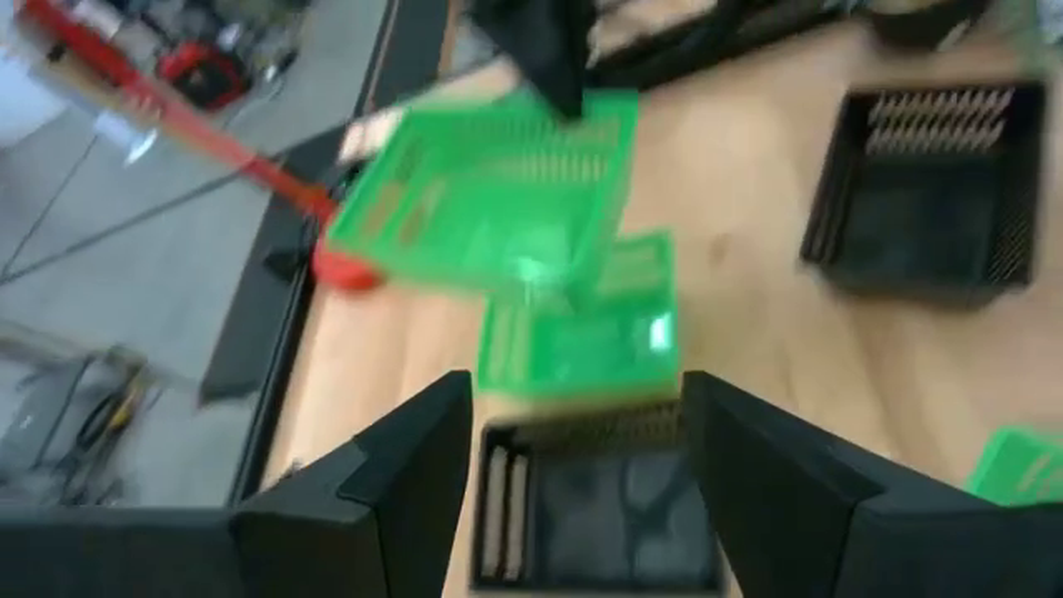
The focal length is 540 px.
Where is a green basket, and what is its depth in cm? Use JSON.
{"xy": [600, 349], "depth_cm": 43.7}
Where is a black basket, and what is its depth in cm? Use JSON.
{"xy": [592, 520], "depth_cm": 37.1}
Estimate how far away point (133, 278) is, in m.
3.16
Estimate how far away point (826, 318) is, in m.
0.37
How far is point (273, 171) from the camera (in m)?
0.59
